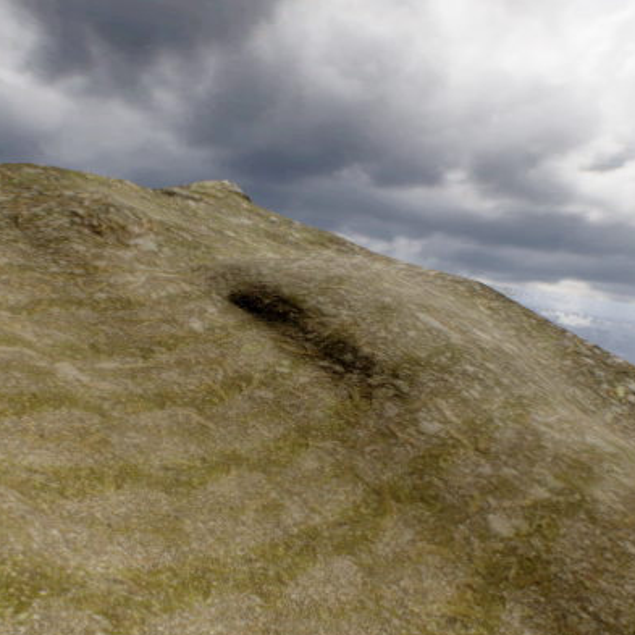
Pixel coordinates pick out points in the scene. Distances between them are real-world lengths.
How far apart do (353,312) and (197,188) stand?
3757 centimetres

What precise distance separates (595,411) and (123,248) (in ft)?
83.9

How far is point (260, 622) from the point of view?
27.0 feet

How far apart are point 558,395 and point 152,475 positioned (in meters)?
20.2

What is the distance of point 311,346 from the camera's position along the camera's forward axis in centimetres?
1980

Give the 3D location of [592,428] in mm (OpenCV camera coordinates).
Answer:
(11026, 4642, 21839)

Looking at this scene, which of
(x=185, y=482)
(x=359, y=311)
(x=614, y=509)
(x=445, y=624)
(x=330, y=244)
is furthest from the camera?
(x=330, y=244)

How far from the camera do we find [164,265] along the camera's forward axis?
25515mm

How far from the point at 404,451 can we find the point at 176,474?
6878 millimetres

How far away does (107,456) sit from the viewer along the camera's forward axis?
35.6ft

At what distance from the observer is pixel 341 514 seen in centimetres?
1245

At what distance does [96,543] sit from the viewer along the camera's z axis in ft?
26.0

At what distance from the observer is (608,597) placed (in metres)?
11.8

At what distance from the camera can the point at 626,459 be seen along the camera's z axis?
18.4 meters

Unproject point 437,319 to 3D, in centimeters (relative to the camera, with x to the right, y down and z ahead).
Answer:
(532, 20, 2437)

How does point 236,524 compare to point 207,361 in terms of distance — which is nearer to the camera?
point 236,524

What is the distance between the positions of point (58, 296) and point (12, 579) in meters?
13.9

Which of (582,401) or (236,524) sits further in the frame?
(582,401)

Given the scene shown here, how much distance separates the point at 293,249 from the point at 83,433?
31.4 m

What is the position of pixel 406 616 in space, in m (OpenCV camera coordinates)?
(1.78, 6.05, 10.07)

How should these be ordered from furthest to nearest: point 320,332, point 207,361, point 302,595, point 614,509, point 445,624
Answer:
1. point 320,332
2. point 207,361
3. point 614,509
4. point 445,624
5. point 302,595

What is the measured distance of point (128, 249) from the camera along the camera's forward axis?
1001 inches

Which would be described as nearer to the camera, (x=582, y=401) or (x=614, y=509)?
(x=614, y=509)
